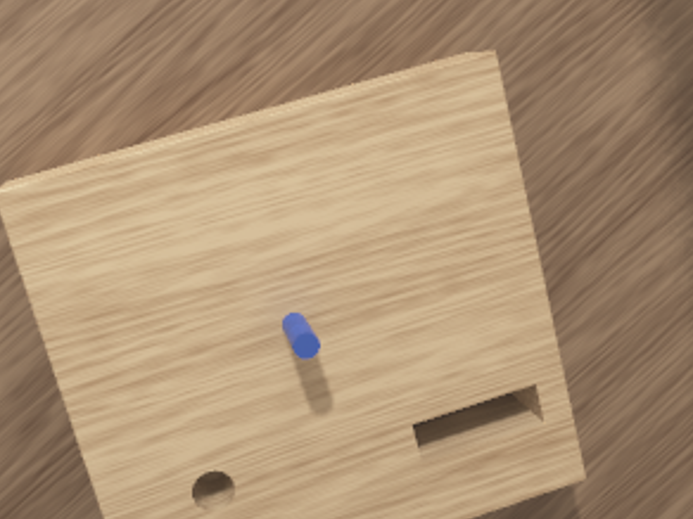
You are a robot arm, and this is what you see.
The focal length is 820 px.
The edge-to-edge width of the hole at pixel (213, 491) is 1.6 cm.
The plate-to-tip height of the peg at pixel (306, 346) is 2.4 cm.
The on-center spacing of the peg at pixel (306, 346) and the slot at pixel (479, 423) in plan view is 8.5 cm.
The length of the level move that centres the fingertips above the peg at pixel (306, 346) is 4.8 cm.
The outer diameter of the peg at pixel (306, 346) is 0.9 cm.
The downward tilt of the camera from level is 71 deg.
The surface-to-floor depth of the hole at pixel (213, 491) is 2.4 cm.
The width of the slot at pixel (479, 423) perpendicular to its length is 1.7 cm.
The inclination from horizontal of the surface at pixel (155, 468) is 0 deg.
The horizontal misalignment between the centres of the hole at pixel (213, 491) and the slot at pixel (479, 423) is 10.5 cm.
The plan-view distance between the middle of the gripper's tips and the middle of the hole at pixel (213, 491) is 9.9 cm.
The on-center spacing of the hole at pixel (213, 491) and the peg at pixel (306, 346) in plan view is 7.0 cm.
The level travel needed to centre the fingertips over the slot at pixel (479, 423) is 13.2 cm.
